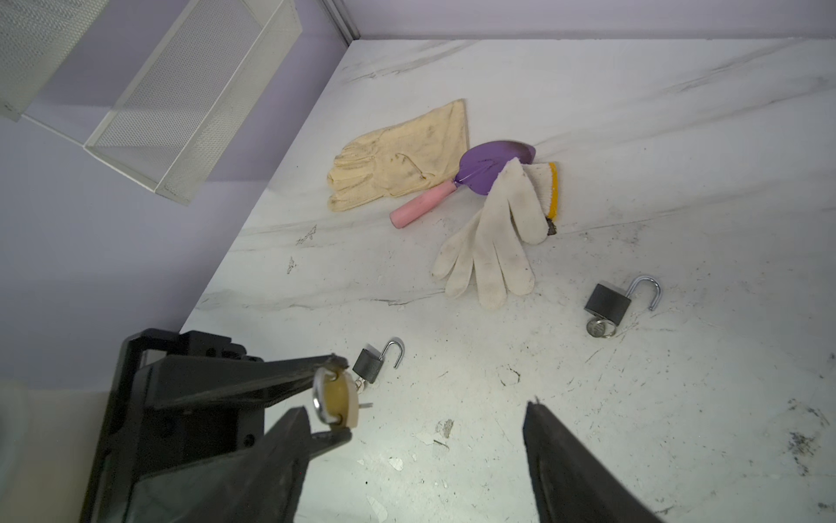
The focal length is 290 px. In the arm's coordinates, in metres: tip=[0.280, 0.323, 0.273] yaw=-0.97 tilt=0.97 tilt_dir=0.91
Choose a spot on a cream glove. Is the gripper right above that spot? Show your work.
Cream glove: pixel (399, 160)
Going straight down, the gripper lands at: (508, 405)
Offset right in the picture ~ -0.120 m
Offset up in the picture ~ 0.329 m
Picture right, in the arm's axes = (cos(yaw), sin(yaw)) = (cos(-0.97), sin(-0.97)) = (0.565, -0.825)
Picture up, in the arm's axes = (-sin(yaw), cos(yaw)) = (0.825, 0.565)
Move = offset right * picture right + offset up * picture up = -0.120 * (0.565, -0.825) + 0.329 * (0.825, 0.565) = (0.204, 0.285) m
Goal = tip + move = (0.280, 0.323) + (0.204, 0.285) = (0.484, 0.608) m
Distance to move = sqrt(0.204**2 + 0.285**2) = 0.350 m
Lined up (within 0.02 m)? 0.350 >= 0.02, so no
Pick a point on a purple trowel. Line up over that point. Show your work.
Purple trowel: pixel (483, 162)
Going straight down, the gripper lands at: (508, 405)
Offset right in the picture ~ 0.010 m (measured in the arm's xy plane; from this camera angle, the point appears left of the landing spot)
Offset up in the picture ~ 0.268 m
Picture right, in the arm's axes = (cos(yaw), sin(yaw)) = (cos(-0.97), sin(-0.97)) = (0.565, -0.825)
Picture up, in the arm's axes = (-sin(yaw), cos(yaw)) = (0.825, 0.565)
Move = offset right * picture right + offset up * picture up = 0.010 * (0.565, -0.825) + 0.268 * (0.825, 0.565) = (0.227, 0.143) m
Goal = tip + move = (0.280, 0.323) + (0.227, 0.143) = (0.507, 0.466) m
Distance to move = sqrt(0.227**2 + 0.143**2) = 0.268 m
Lined up before the move (within 0.02 m)? 0.268 >= 0.02, so no
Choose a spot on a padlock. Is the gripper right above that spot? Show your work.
Padlock: pixel (608, 303)
Going straight down, the gripper lands at: (508, 405)
Offset right in the picture ~ 0.109 m
Offset up in the picture ~ 0.085 m
Picture right, in the arm's axes = (cos(yaw), sin(yaw)) = (cos(-0.97), sin(-0.97)) = (0.565, -0.825)
Picture up, in the arm's axes = (-sin(yaw), cos(yaw)) = (0.825, 0.565)
Move = offset right * picture right + offset up * picture up = 0.109 * (0.565, -0.825) + 0.085 * (0.825, 0.565) = (0.132, -0.042) m
Goal = tip + move = (0.280, 0.323) + (0.132, -0.042) = (0.412, 0.281) m
Distance to move = sqrt(0.132**2 + (-0.042)**2) = 0.139 m
Lined up (within 0.02 m)? 0.139 >= 0.02, so no
